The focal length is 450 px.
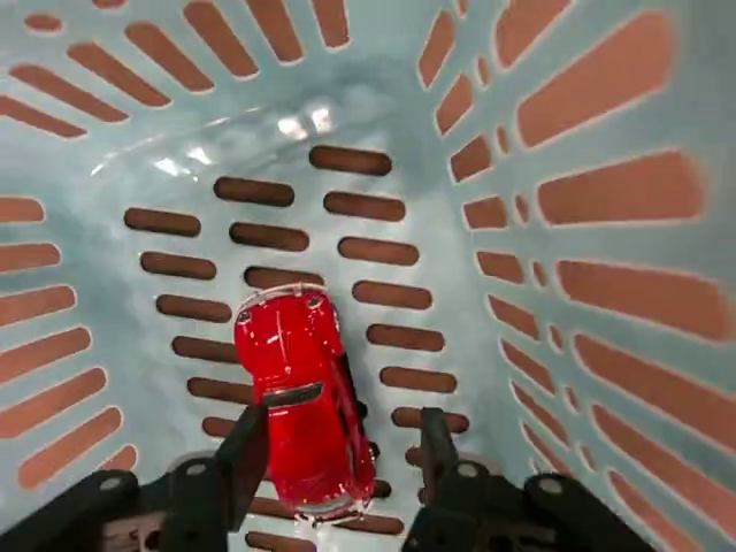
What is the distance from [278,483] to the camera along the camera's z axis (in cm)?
18.2

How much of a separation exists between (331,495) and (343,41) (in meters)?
0.182

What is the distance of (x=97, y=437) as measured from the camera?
0.186m

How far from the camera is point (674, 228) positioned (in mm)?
70

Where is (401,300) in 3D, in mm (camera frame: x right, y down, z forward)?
(15, 9, 212)

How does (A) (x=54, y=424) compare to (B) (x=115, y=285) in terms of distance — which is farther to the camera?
(B) (x=115, y=285)

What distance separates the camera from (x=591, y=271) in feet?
0.322

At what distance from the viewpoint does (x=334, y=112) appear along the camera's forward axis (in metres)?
0.200

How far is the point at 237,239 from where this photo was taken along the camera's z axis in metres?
0.210

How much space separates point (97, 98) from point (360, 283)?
0.127 meters

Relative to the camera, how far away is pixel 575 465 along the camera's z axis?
145 mm

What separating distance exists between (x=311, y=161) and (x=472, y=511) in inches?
6.37

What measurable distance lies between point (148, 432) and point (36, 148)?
0.441 feet

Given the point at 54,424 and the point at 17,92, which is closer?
the point at 17,92

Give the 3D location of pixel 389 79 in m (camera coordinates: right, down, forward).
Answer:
(0.008, -0.088, 0.192)

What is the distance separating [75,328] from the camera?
0.190 meters

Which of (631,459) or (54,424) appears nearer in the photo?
(631,459)

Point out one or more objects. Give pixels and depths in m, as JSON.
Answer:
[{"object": "red toy car", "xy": [301, 404], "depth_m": 0.180}]
